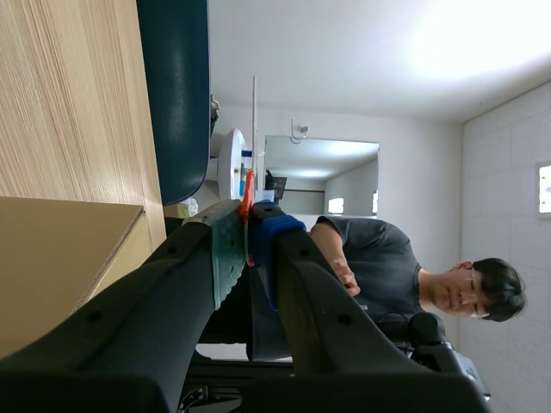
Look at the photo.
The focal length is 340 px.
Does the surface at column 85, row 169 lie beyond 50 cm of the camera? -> no
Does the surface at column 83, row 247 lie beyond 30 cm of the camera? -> no
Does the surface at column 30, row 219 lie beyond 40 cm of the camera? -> no
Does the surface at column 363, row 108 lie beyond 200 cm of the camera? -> yes
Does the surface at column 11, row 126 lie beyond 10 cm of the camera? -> yes
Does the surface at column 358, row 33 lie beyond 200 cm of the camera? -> no
